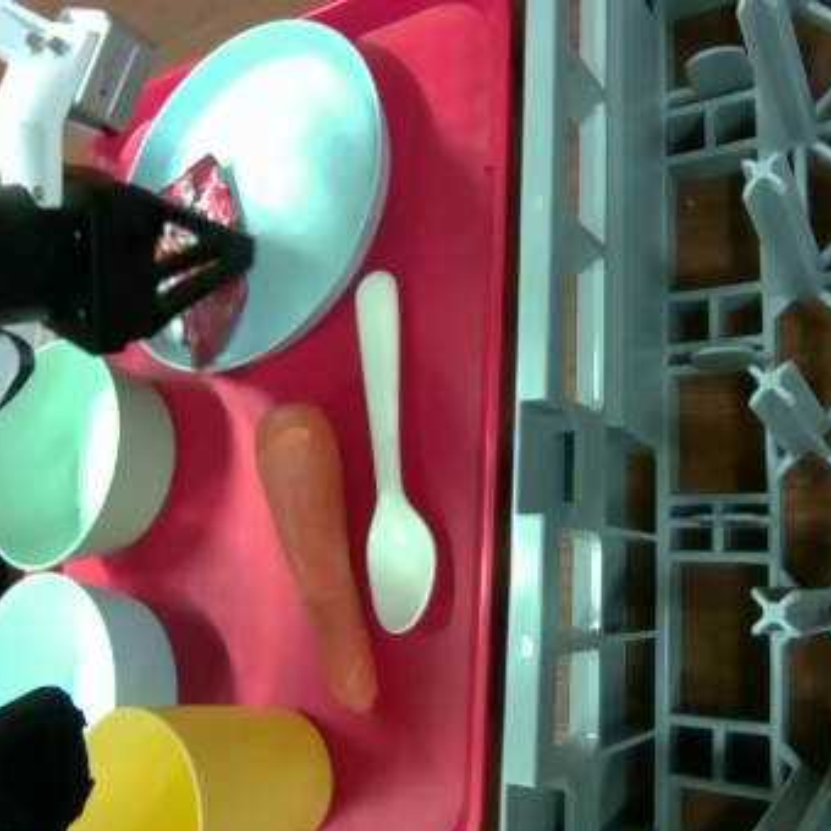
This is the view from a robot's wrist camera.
> If the photo were flipped vertically, which side would the red serving tray at (206, 570) be on, right or left?
left
> Say someone nudges the red serving tray at (206, 570) straight away from the middle of the picture. Would it slide right or left?
left
